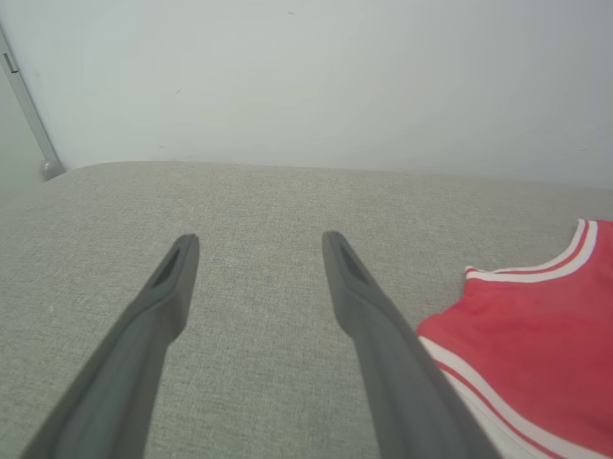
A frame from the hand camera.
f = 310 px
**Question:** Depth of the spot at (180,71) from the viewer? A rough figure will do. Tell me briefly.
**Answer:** I'd say 523 millimeters.

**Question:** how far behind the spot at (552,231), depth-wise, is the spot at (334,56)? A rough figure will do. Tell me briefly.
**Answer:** It's 209 millimeters deeper.

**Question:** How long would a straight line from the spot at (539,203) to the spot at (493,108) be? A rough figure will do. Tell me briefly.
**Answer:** 258 millimeters or so.

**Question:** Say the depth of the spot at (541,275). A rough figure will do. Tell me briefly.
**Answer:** Roughly 231 millimeters.

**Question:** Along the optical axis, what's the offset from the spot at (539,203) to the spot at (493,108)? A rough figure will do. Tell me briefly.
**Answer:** 186 millimeters, approximately.

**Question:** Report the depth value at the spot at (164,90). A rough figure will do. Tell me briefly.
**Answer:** Roughly 547 millimeters from the viewpoint.

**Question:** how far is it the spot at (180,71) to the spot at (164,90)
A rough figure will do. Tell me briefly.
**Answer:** About 52 millimeters, straight-line.

